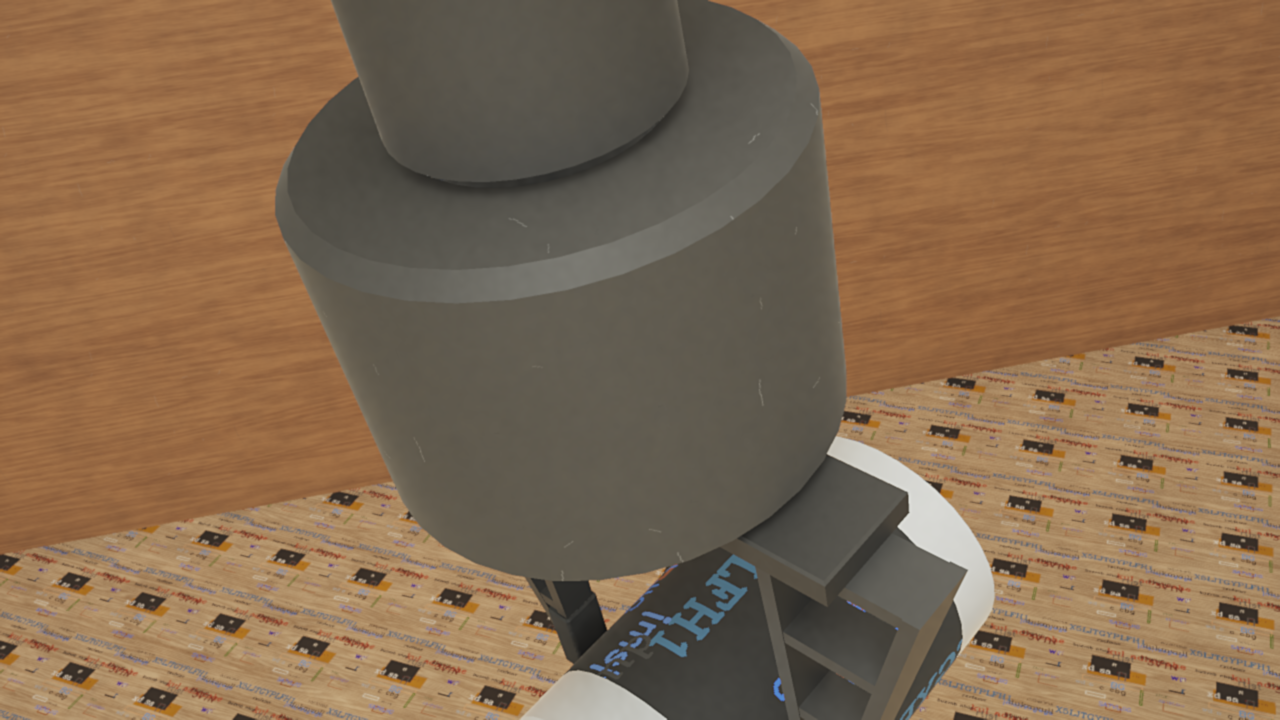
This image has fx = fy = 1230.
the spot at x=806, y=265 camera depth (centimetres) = 17.7
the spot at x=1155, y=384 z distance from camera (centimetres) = 214.7
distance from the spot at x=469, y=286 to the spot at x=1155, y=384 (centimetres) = 219.5
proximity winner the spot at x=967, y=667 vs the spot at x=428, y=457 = spot at x=428, y=457
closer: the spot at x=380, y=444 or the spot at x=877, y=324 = spot at x=380, y=444
